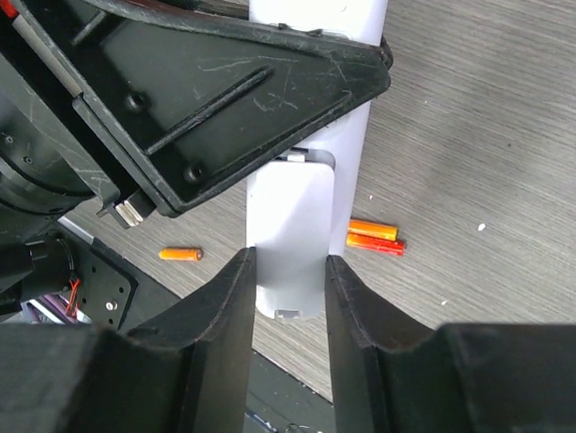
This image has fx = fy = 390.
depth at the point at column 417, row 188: 28.2 centimetres
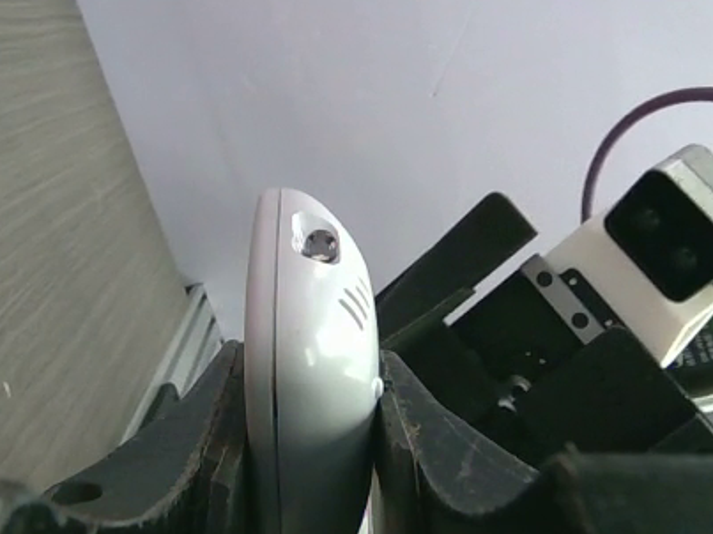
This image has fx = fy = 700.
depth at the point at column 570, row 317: 25.9 centimetres
